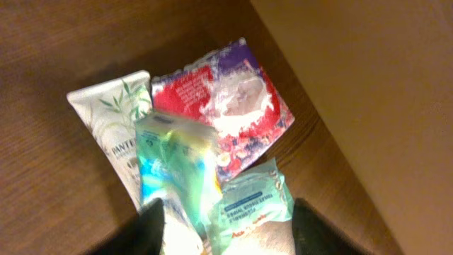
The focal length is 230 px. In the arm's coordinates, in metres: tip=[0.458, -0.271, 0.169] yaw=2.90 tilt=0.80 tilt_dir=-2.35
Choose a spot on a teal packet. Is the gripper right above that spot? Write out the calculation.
Teal packet: pixel (177, 144)
Where the gripper would land: (148, 192)
Offset right in the picture ≈ 0.004 m
Offset up in the picture ≈ 0.040 m
Picture right, in the arm's axes = (cos(yaw), sin(yaw)) = (cos(2.90), sin(2.90)) = (-0.971, 0.239)
Picture up, in the arm's axes = (-sin(yaw), cos(yaw)) = (-0.239, -0.971)
Move = offset right × picture right + offset up × picture up = 0.004 × (-0.971, 0.239) + 0.040 × (-0.239, -0.971) = (-0.013, -0.038) m
Goal = tip + move = (0.458, -0.271) + (-0.013, -0.038) = (0.445, -0.309) m
Distance to move = √((-0.013)² + (-0.038)²) = 0.040 m
Lined up (within 0.02 m)? 0.040 ≥ 0.02, so no
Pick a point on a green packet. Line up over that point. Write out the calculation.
Green packet: pixel (257, 202)
Where the gripper would land: (148, 192)
Offset right in the picture ≈ 0.113 m
Offset up in the picture ≈ -0.011 m
Picture right, in the arm's axes = (cos(yaw), sin(yaw)) = (cos(2.90), sin(2.90)) = (-0.971, 0.239)
Picture up, in the arm's axes = (-sin(yaw), cos(yaw)) = (-0.239, -0.971)
Move = offset right × picture right + offset up × picture up = 0.113 × (-0.971, 0.239) + (-0.011) × (-0.239, -0.971) = (-0.107, 0.038) m
Goal = tip + move = (0.458, -0.271) + (-0.107, 0.038) = (0.351, -0.233) m
Distance to move = √((-0.107)² + 0.038²) = 0.114 m
Lined up already (within 0.02 m)? 0.114 ≥ 0.02, so no
